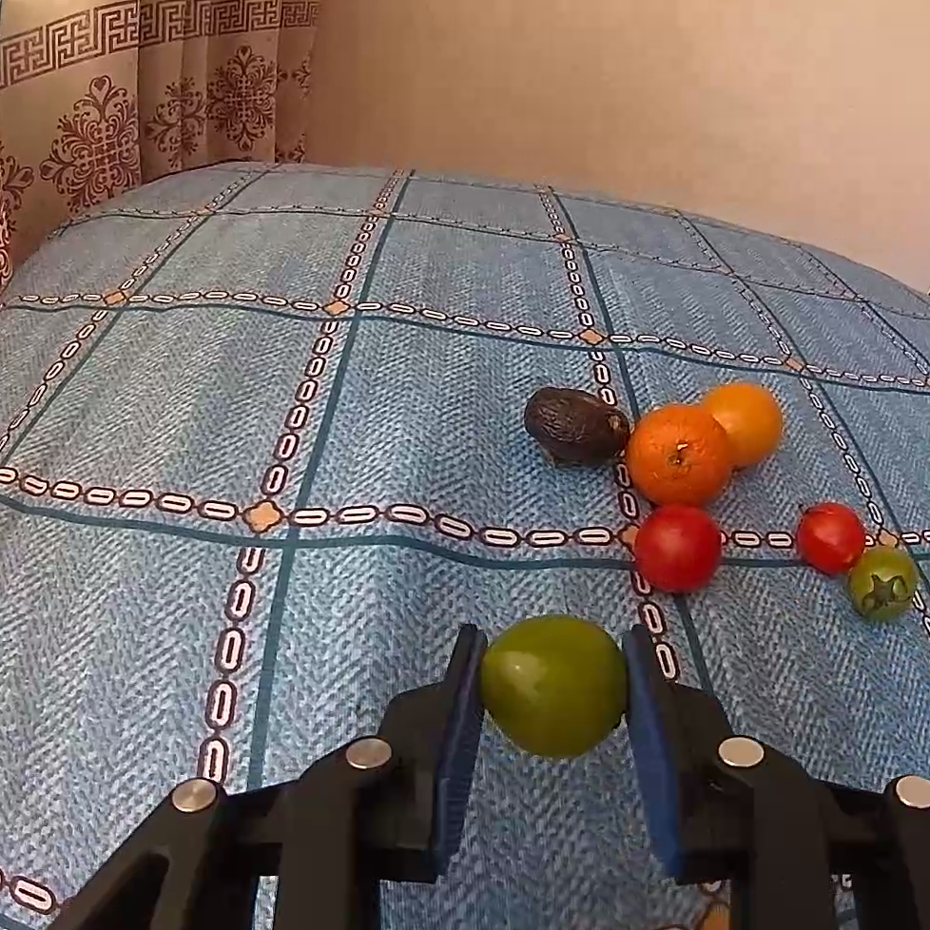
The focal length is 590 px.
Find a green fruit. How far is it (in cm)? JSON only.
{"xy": [554, 686], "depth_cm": 10.2}
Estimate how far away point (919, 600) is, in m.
0.208
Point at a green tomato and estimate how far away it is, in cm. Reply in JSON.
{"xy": [882, 581], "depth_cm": 18.3}
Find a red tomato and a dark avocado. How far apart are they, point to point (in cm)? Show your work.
Red tomato: pixel (678, 548), depth ~ 17.7 cm
Dark avocado: pixel (573, 424), depth ~ 20.1 cm
Offset in the image plane ~ 5.1 cm
Depth offset = 20.1 - 17.7 = 2.4 cm
Total distance = sqrt(offset in the image plane**2 + depth offset**2) = sqrt(5.1**2 + 2.4**2) = 5.6 cm
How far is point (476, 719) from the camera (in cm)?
10.0
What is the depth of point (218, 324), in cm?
22.5
